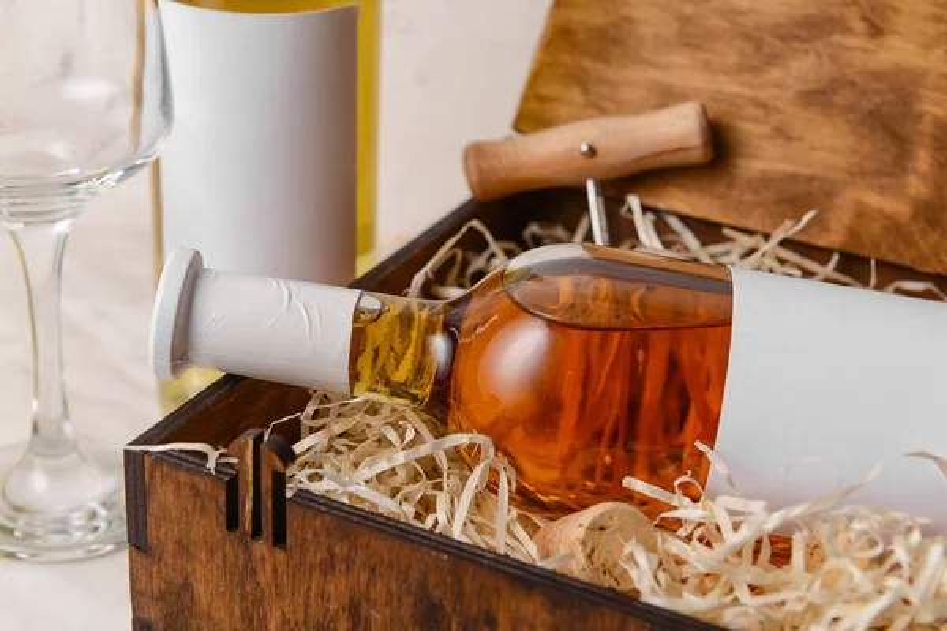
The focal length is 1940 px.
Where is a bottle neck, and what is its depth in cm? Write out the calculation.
Location: (262, 328)
Endpoints: (157, 311), (351, 343)
Size in pixels = sqrt((351 - 157)**2 + (343 - 311)**2) = 197 px
Real size ~ 5.4 cm
Distance = focal length * real size / size in pixels = 1940 * 5.4 / 197 = 53.2 cm
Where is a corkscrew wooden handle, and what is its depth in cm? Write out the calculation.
Location: (591, 152)
Endpoints: (467, 174), (707, 130)
Size in pixels = sqrt((707 - 467)**2 + (174 - 130)**2) = 244 px
Real size ~ 9.2 cm
Distance = focal length * real size / size in pixels = 1940 * 9.2 / 244 = 73.1 cm
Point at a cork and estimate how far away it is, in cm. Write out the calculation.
Location: (597, 543)
Endpoints: (539, 551), (657, 533)
Size in pixels = sqrt((657 - 539)**2 + (551 - 533)**2) = 119 px
Real size ~ 3.2 cm
Distance = focal length * real size / size in pixels = 1940 * 3.2 / 119 = 52.2 cm
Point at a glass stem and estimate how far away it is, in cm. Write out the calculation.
Location: (44, 332)
Endpoints: (41, 224), (54, 455)
Size in pixels = sqrt((54 - 41)**2 + (455 - 224)**2) = 231 px
Real size ~ 7.5 cm
Distance = focal length * real size / size in pixels = 1940 * 7.5 / 231 = 63.0 cm
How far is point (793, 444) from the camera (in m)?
0.525
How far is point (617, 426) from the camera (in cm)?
54.3
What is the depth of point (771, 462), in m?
0.527
